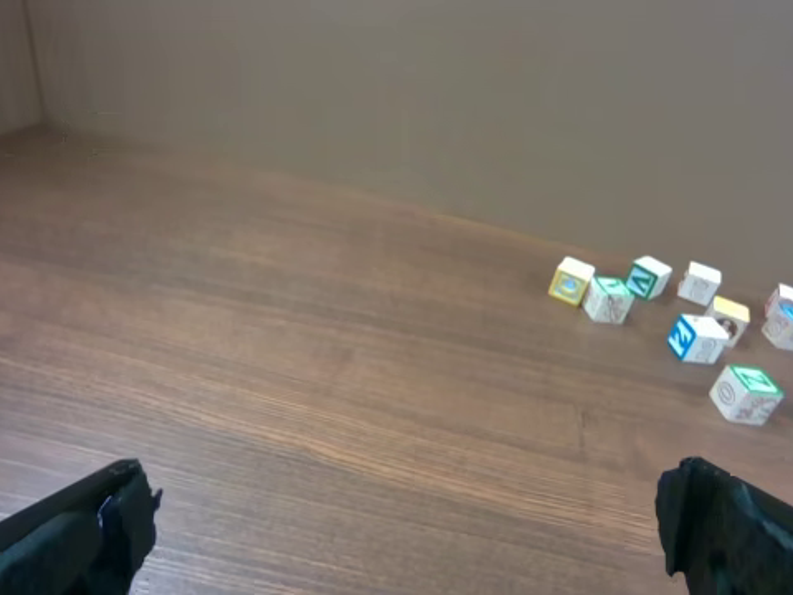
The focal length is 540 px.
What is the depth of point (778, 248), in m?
0.583
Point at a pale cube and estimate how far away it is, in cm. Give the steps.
Pixel: (745, 394)
Edges: (728, 418), (763, 370)
Apparent span = sqrt((763 - 728)**2 + (418 - 370)**2) = 59 px
Actual span ~ 4.6 cm
Depth = focal length * actual span / apparent span = 540 * 4.6 / 59 = 42.1 cm
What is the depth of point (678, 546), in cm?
9.3
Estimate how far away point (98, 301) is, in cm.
38.0
